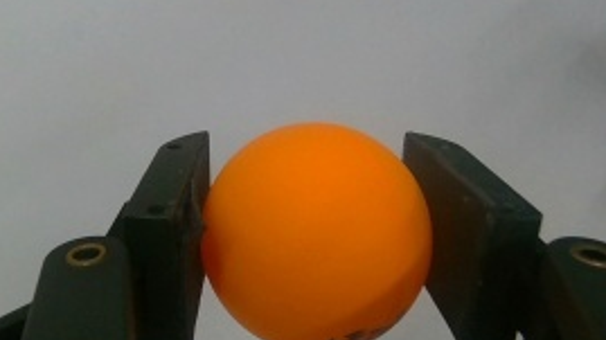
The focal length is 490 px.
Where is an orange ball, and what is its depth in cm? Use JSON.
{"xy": [318, 242], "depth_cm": 7.8}
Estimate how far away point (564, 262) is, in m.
0.069
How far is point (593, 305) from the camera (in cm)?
6.1
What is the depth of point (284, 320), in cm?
8.1
